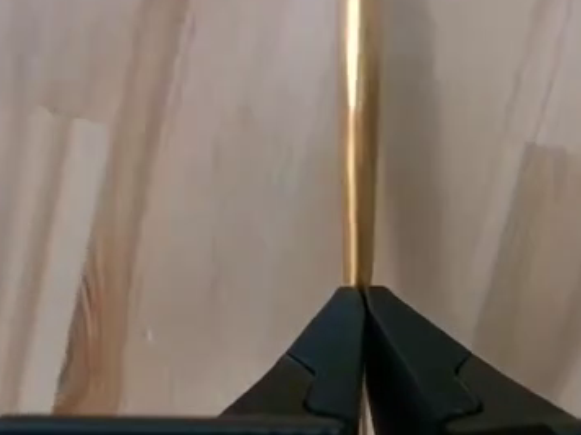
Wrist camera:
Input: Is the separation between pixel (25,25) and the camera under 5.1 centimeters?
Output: No.
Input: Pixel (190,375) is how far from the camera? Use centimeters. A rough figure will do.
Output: 12 centimeters.
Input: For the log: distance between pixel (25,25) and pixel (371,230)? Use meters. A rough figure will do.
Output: 0.09 meters.
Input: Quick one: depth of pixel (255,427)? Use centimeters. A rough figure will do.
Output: 3 centimeters.
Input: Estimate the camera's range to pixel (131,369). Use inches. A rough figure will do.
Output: 5 inches.
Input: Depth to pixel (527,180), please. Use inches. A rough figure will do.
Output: 5 inches.
